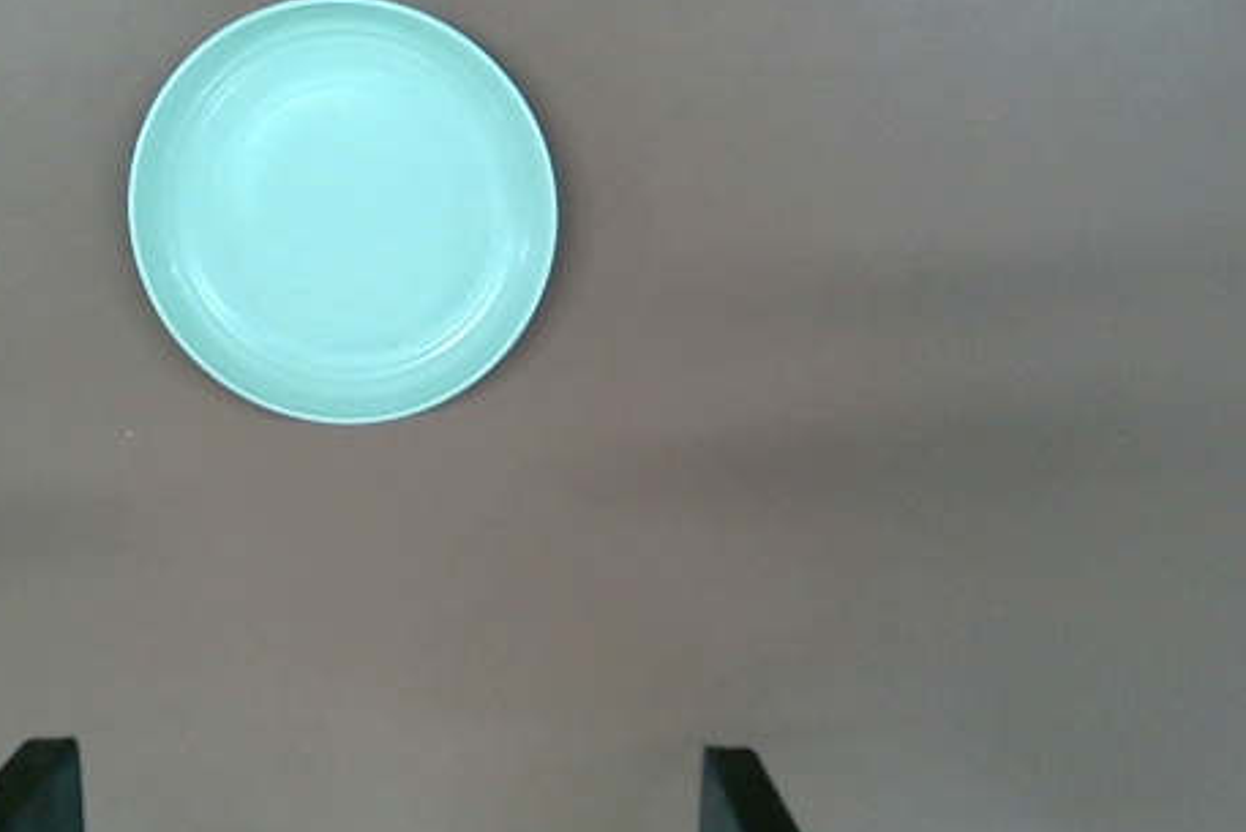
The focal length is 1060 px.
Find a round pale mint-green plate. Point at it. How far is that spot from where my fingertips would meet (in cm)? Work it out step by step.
Where the fingertips would meet: at (400, 770), depth ≈ 16.4 cm
Round pale mint-green plate: at (344, 219), depth ≈ 51.1 cm
Forward = object depth - fingertip depth = 51.1 - 16.4 = 34.7 cm
Right of the fingertips ≈ -5.0 cm
Down from the fingertips ≈ -14.0 cm
Total distance = sqrt(forward^2 + right^2 + down^2) = sqrt(34.7^2 + (-5.0)^2 + (-14.0)^2) = 37.8 cm
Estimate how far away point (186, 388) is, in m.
0.539
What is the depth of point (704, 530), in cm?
56.5
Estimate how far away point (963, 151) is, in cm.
51.0
